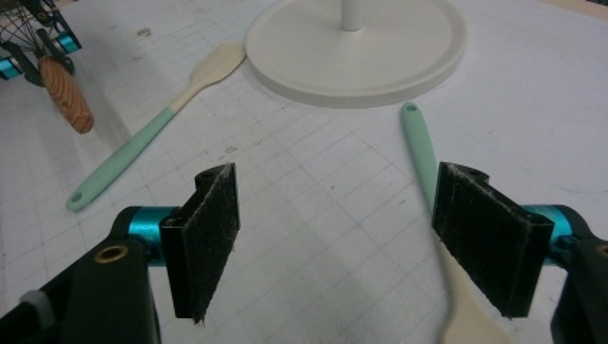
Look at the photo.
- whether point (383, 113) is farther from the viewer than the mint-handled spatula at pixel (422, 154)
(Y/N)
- Y
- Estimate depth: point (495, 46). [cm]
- 27.3 centimetres
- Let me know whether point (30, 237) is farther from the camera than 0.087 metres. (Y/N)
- Y
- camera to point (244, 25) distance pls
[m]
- 0.347 metres
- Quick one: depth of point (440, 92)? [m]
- 0.244 metres
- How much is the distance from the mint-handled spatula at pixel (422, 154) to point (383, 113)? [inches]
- 1.9 inches
